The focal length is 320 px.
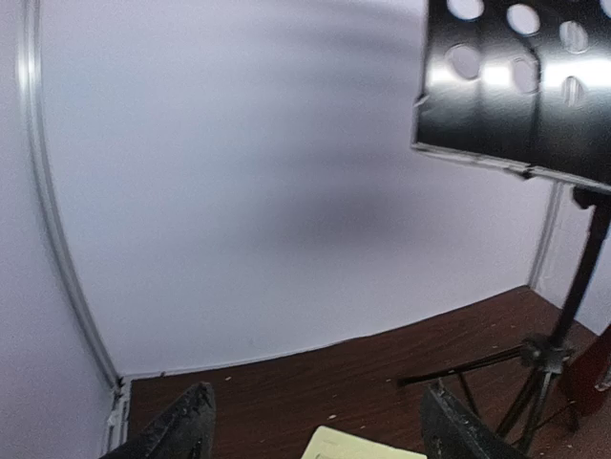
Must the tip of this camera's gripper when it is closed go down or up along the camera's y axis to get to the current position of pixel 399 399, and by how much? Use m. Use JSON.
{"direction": "down", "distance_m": 0.240}

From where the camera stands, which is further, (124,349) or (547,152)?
(124,349)

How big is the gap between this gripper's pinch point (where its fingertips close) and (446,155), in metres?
0.158

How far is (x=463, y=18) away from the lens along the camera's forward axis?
158 mm

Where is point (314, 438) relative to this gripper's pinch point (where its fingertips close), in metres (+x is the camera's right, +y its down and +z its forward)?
(-0.001, 0.267, 0.355)

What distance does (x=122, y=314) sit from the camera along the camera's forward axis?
0.503 m

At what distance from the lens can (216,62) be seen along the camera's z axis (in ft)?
1.355

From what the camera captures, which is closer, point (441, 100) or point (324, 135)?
point (441, 100)

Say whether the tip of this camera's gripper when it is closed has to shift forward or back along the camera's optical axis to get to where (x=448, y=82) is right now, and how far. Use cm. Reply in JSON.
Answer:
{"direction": "forward", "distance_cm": 7.9}

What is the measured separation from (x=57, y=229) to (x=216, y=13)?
16.31 inches

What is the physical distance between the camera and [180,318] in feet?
1.787

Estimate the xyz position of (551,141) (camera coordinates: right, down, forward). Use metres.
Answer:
(0.149, -0.062, 0.158)

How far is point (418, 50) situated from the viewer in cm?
49.9

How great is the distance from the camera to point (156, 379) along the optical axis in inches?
21.45

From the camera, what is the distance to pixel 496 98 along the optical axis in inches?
6.48

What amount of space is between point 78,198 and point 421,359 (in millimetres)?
707

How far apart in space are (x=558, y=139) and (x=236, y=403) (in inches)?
22.95

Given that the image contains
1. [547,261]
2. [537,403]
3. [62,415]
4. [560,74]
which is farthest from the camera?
[547,261]

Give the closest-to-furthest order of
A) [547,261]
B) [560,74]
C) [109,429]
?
[560,74]
[109,429]
[547,261]

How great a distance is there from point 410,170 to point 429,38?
0.431 m

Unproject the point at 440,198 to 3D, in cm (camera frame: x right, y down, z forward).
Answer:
(26.3, -8.5, 63.4)

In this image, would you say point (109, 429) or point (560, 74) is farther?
point (109, 429)

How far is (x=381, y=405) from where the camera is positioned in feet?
1.676

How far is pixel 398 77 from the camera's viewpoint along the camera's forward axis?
0.509m

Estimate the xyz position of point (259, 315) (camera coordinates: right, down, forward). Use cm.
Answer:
(-10.6, 14.5, 59.5)

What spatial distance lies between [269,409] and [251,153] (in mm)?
432

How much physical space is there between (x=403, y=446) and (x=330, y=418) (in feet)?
0.434
